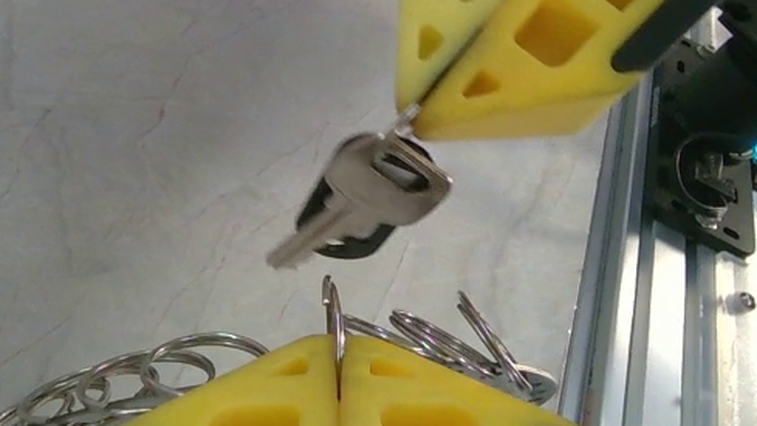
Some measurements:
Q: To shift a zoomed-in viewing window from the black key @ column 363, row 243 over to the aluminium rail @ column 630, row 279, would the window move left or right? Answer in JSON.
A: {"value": "right"}
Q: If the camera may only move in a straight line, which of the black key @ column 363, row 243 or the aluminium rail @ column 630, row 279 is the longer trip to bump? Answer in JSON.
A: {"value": "the aluminium rail"}
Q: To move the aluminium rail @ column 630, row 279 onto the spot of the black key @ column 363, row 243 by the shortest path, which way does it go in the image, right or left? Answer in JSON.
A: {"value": "left"}
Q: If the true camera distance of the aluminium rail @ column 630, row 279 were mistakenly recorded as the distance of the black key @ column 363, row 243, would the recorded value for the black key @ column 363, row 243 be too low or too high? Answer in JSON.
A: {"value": "too high"}
